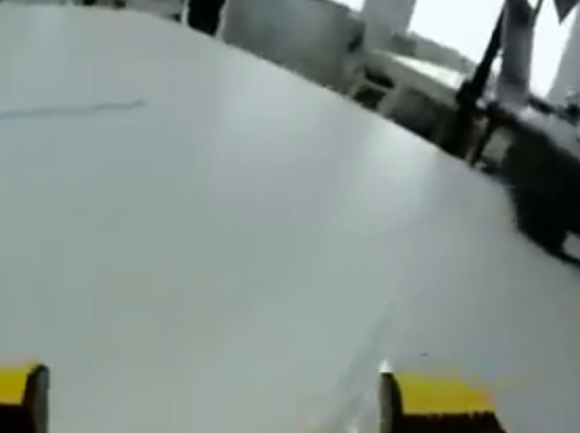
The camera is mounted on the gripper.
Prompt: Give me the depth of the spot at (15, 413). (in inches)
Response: approx. 3.1 in

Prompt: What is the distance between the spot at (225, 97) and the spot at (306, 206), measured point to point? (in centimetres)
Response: approx. 25.7 cm

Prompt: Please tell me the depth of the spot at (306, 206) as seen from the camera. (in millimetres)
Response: approx. 378 mm

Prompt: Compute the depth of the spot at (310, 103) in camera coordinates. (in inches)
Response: approx. 26.7 in

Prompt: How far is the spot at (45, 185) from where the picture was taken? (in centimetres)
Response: approx. 26.9 cm

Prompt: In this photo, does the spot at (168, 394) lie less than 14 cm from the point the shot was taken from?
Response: no

